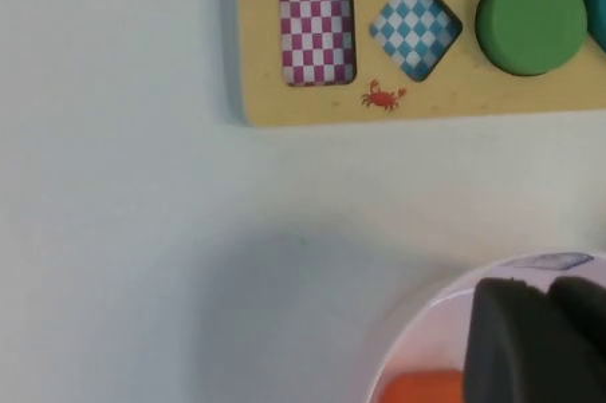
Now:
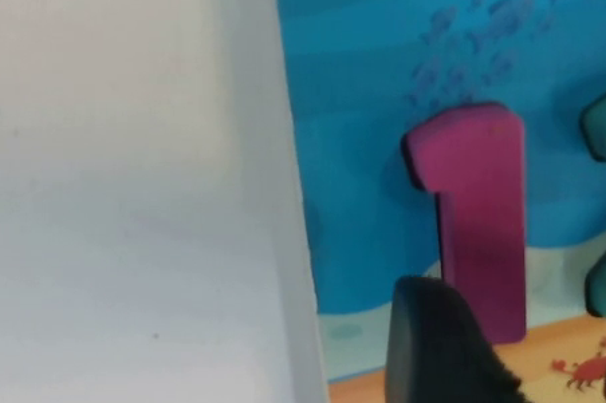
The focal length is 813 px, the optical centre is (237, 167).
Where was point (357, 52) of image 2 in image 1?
out of view
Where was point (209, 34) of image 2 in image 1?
out of view
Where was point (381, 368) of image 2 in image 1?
out of view
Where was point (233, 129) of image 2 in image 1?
out of view
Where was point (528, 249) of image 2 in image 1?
out of view
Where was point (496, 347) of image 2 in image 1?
out of view
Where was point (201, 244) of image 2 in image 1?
out of view
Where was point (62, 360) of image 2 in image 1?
out of view
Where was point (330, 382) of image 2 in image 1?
out of view
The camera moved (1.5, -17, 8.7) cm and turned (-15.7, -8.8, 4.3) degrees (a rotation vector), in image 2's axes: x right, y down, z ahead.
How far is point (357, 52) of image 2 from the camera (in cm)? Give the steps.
In image 1: out of view, so can't triangulate
Estimated depth ≈ 12.3 cm
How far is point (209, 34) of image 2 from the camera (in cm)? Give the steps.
In image 1: out of view, so can't triangulate
Estimated depth ≈ 12.8 cm
